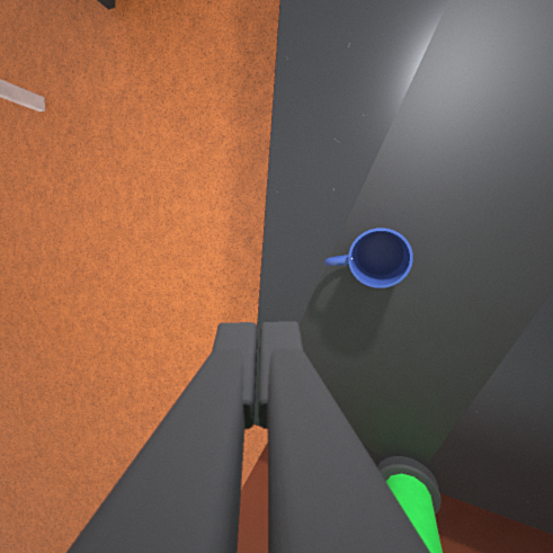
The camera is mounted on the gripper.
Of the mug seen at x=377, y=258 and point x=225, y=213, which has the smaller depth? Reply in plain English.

That's the mug seen at x=377, y=258.

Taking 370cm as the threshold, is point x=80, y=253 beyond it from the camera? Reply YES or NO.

NO

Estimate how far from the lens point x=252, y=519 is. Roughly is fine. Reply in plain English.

About 51cm.

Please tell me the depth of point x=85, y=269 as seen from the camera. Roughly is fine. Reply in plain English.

Depth: 169cm.

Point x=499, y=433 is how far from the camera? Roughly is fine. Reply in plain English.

Maybe 39cm.

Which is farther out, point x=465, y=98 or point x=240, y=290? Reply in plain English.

point x=240, y=290

